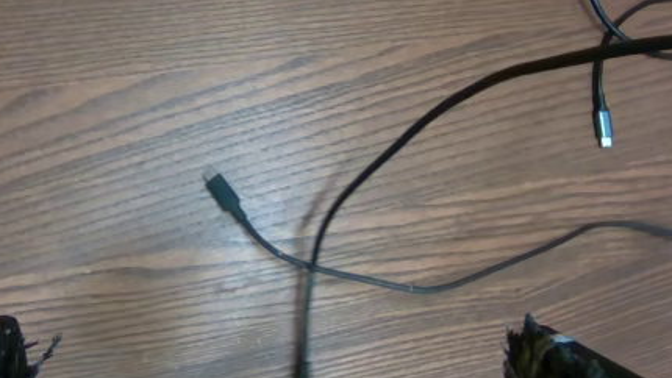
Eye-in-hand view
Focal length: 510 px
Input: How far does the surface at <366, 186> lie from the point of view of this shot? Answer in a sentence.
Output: It's about 0.364 metres away.
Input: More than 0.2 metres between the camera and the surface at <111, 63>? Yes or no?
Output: yes
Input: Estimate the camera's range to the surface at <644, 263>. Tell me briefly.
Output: 0.417 metres from the camera.
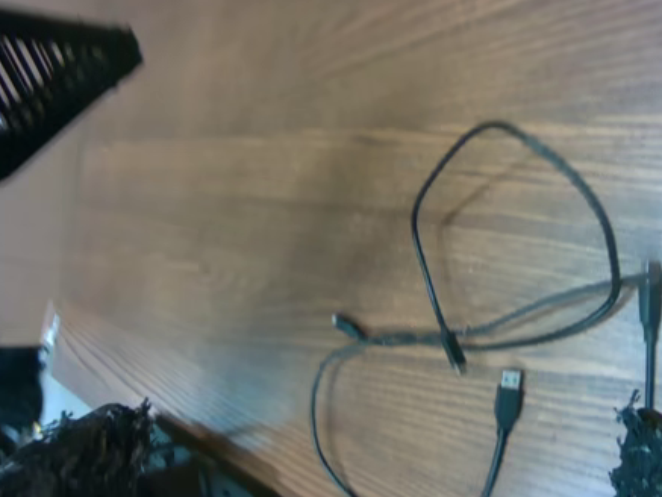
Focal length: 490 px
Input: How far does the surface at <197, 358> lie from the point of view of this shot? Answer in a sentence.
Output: It's about 0.624 metres away.
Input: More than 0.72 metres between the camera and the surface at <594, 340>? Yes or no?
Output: no
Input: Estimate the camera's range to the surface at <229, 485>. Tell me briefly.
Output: 0.510 metres from the camera.
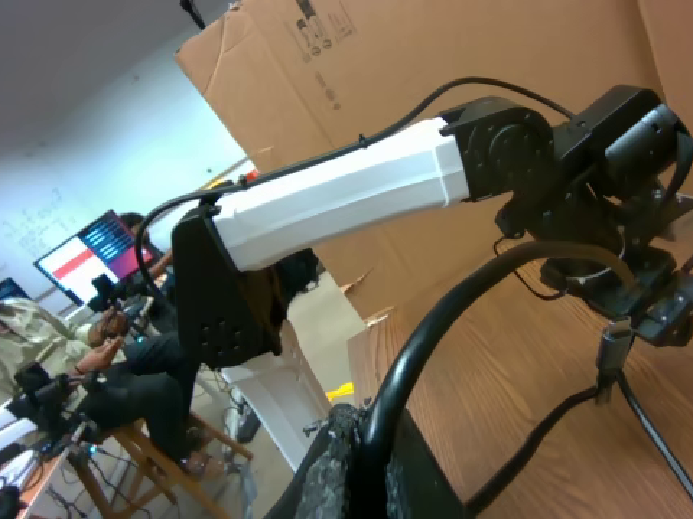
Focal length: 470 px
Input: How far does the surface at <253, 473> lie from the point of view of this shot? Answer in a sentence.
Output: It's about 2.228 metres away.
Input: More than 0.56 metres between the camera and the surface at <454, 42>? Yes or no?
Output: yes
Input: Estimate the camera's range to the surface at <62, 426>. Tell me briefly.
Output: 1.620 metres from the camera.
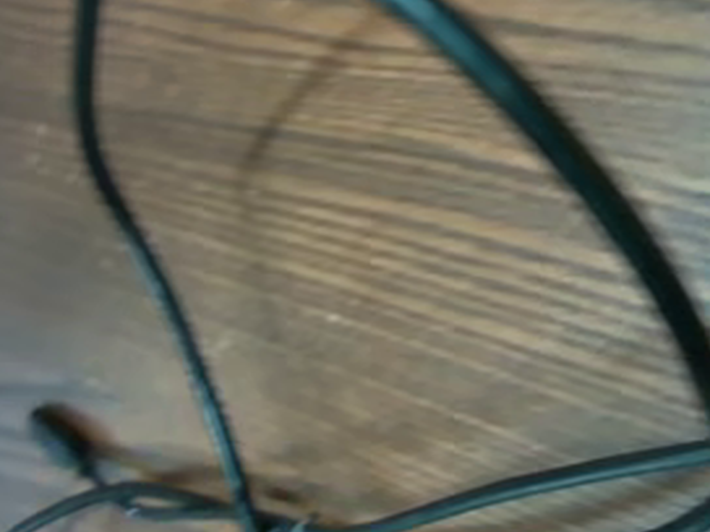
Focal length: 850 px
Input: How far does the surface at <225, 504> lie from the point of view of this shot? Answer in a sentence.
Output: It's about 0.255 metres away.
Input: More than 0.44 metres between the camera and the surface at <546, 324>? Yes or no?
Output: no
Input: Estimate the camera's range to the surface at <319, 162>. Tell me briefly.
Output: 0.214 metres from the camera.
